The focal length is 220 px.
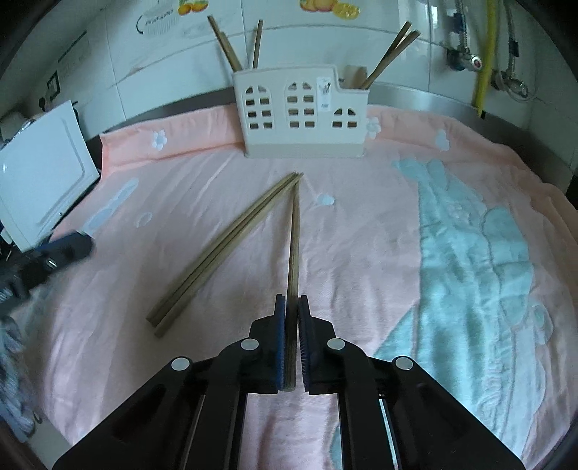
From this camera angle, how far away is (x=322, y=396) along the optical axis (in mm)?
109

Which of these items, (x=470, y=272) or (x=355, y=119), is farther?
(x=355, y=119)

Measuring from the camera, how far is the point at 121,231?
0.773 ft

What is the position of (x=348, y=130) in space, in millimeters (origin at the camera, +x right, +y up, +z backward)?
(87, 167, -284)

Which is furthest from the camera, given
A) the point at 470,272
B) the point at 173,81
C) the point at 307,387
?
the point at 173,81

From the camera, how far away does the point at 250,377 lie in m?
0.062

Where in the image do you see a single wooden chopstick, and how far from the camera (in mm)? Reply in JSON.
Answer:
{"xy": [294, 235], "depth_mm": 191}

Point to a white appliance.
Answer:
(40, 174)

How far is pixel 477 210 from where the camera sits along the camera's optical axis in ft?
0.695

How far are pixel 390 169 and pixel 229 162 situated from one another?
0.246 m

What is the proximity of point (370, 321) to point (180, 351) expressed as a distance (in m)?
0.137

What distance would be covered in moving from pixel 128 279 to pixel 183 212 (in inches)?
4.18

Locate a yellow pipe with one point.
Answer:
(486, 54)

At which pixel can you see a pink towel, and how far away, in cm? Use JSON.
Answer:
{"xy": [361, 253], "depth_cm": 18.2}

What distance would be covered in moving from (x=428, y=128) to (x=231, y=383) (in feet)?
1.457

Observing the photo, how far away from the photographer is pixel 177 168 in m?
0.340

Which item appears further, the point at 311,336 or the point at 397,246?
the point at 397,246

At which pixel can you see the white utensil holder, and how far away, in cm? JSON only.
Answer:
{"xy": [300, 119], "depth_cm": 27.8}

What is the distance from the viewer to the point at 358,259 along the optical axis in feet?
0.586

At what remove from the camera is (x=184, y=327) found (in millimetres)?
147

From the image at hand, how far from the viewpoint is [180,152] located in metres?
0.380

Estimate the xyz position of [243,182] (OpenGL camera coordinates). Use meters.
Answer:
(-0.059, 0.084, -0.281)
